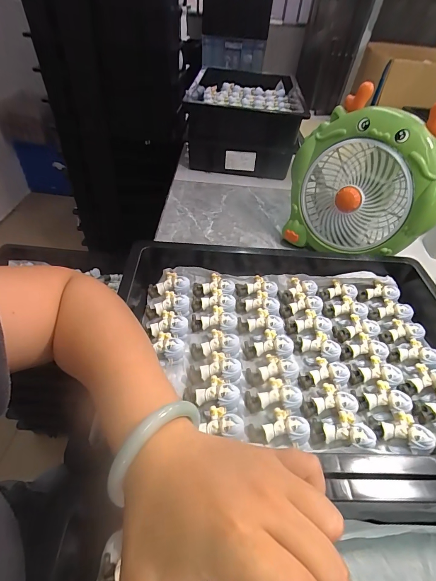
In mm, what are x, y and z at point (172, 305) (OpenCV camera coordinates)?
(-65, 21, 428)

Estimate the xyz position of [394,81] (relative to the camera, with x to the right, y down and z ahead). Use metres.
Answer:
(0.529, -0.627, 0.908)

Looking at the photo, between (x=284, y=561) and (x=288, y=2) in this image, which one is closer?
(x=284, y=561)

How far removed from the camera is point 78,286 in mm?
270

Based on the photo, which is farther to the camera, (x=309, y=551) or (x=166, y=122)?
(x=166, y=122)

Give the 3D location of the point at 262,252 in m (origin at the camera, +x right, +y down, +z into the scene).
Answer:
(0.068, -0.058, 0.464)

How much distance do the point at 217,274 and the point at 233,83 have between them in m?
0.79

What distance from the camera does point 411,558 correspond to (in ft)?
0.93

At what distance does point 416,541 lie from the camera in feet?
0.96

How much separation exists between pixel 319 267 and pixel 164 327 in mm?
275

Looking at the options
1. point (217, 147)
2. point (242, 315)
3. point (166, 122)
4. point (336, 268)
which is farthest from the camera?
point (166, 122)

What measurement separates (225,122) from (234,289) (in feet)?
1.56

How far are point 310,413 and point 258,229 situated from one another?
421 millimetres

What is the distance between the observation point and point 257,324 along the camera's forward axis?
16.40 inches

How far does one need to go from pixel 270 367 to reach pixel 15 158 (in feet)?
7.20

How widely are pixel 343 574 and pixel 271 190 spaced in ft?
2.59

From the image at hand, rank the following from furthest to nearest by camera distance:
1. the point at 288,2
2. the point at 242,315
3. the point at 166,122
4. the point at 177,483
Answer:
the point at 288,2 > the point at 166,122 > the point at 242,315 > the point at 177,483

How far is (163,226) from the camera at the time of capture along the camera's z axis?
2.139ft

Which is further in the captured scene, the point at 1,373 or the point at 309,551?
the point at 1,373

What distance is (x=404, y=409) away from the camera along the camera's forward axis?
339 millimetres

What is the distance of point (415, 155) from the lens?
432 mm

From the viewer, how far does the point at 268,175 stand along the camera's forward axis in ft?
2.71

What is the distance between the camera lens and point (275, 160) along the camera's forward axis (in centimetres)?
79.4
